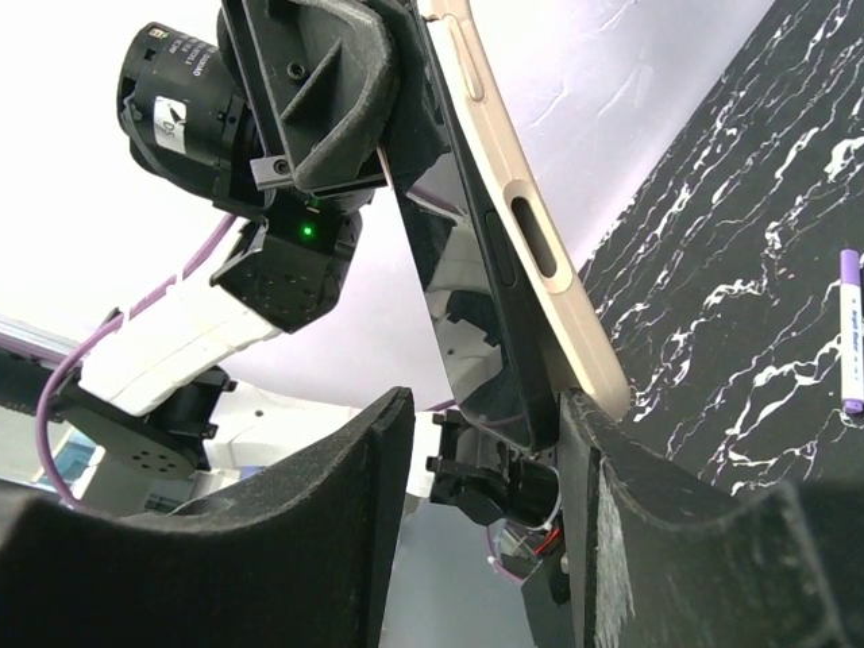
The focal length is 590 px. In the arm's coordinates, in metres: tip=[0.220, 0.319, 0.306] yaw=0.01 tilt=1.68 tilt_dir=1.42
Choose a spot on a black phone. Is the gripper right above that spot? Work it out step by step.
Black phone: pixel (473, 311)
Going straight down, the gripper lands at: (491, 403)
Error right in the image ≈ 0.013 m (measured parallel to the ground, though from here the point appears left of the landing spot)
Error up in the image ≈ 0.013 m
Image right, in the arm's axes = (cos(yaw), sin(yaw)) = (cos(0.01), sin(0.01)) = (1.000, 0.010)
Image up, in the arm's axes = (-sin(yaw), cos(yaw)) = (-0.010, 1.000)
Move = error right · image right + error up · image up = 0.013 · (1.000, 0.010) + 0.013 · (-0.010, 1.000) = (0.013, 0.013) m
New position = tip + move = (0.220, 0.319) + (0.013, 0.013) = (0.233, 0.332) m
Length of the move = √(0.013² + 0.013²) = 0.018 m
Lined up (within 0.02 m)? 0.018 < 0.02, so yes
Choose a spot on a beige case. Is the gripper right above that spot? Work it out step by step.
Beige case: pixel (533, 257)
Going straight down, the gripper lands at: (491, 403)
Error right in the image ≈ 0.037 m
Error up in the image ≈ 0.009 m
Image right, in the arm's axes = (cos(yaw), sin(yaw)) = (cos(0.01), sin(0.01)) = (1.000, 0.010)
Image up, in the arm's axes = (-sin(yaw), cos(yaw)) = (-0.010, 1.000)
Move = error right · image right + error up · image up = 0.037 · (1.000, 0.010) + 0.009 · (-0.010, 1.000) = (0.037, 0.009) m
New position = tip + move = (0.220, 0.319) + (0.037, 0.009) = (0.257, 0.328) m
Length of the move = √(0.037² + 0.009²) = 0.038 m
Lined up (within 0.02 m)? 0.038 ≥ 0.02, so no
